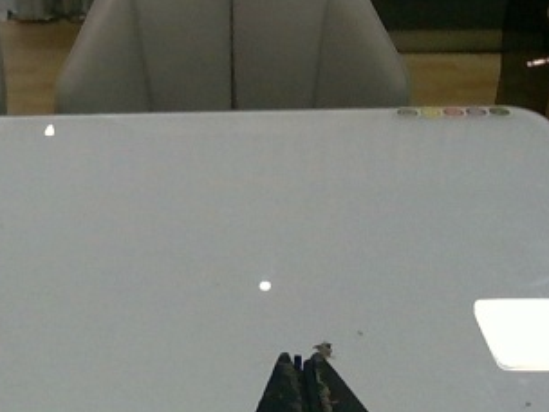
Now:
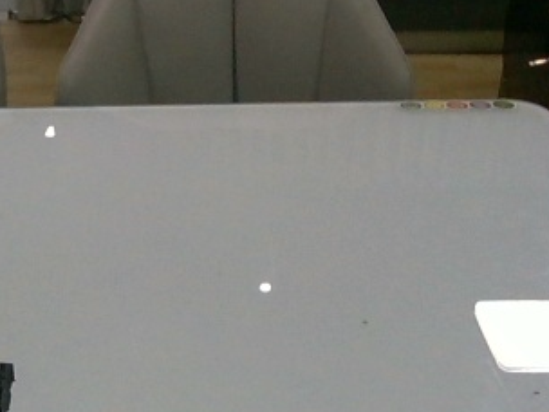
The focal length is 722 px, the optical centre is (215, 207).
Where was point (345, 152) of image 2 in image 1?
[342, 159]
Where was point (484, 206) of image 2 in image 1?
[480, 214]
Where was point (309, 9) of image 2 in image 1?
[307, 15]
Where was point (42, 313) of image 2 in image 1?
[43, 323]
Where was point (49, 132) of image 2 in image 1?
[48, 136]
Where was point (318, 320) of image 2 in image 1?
[315, 330]
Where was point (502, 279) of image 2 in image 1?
[497, 288]
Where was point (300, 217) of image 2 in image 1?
[297, 226]
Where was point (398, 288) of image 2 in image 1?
[393, 297]
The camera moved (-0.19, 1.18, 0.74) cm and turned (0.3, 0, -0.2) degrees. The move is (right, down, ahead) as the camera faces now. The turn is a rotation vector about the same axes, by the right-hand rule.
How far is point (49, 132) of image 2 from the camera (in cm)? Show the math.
Same point in image 1: (48, 136)
Lens distortion: small
With the camera's turn undone = (48, 136) rotated by (-0.3, 0, 0.2) degrees = (48, 139)
Disparity in y = 139 − 132 = 7 px, too small to triangulate
Depth ≈ 84.1 cm
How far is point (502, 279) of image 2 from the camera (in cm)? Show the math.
Same point in image 1: (497, 288)
Lens distortion: small
With the camera's turn undone = (497, 288) rotated by (-0.3, 0, 0.2) degrees = (497, 293)
Disparity in y = 293 − 279 = 14 px
Pixels from centre = 293 − 207 = 86 px
Depth = (focal length × move down − pixels from centre × move ahead) / disparity = (722 × 1.18 − 86 × 0.74) / 14 = (851.96 − 63.64) / 14 = 788.32 / 14 = 56.3 cm
